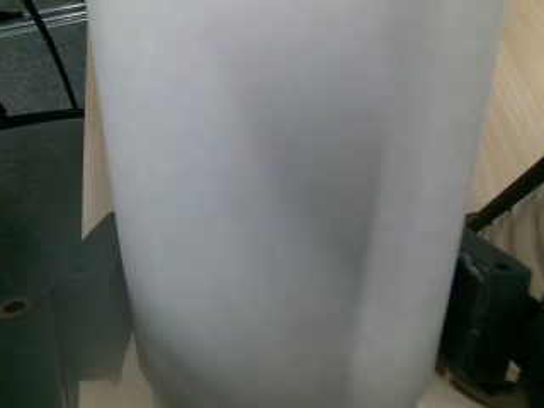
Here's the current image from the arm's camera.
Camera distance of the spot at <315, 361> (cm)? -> 6.6
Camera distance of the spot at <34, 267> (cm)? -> 30.9
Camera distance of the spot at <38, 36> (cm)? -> 120.5
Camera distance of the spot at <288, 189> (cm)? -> 5.6
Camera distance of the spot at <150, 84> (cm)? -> 5.4
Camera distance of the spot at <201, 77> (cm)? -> 5.1
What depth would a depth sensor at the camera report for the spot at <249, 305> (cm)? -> 6.2
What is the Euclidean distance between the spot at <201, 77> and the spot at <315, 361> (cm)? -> 5.1
